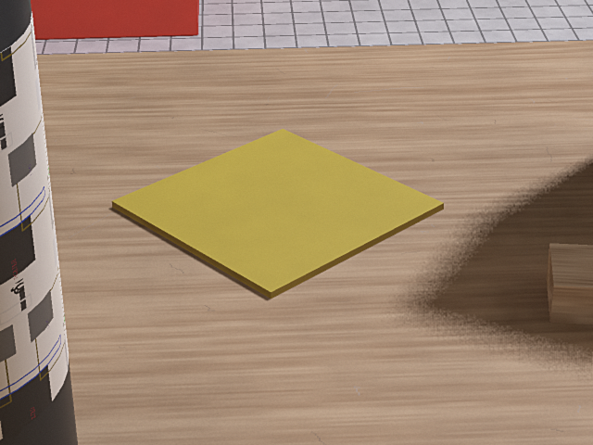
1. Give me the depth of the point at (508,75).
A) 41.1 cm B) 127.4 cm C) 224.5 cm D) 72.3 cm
D) 72.3 cm
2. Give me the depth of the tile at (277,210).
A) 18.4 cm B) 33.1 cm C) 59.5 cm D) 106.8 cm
C) 59.5 cm
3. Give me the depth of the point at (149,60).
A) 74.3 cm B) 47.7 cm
A) 74.3 cm
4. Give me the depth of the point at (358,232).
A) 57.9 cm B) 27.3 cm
A) 57.9 cm
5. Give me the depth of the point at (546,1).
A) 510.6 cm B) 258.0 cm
B) 258.0 cm
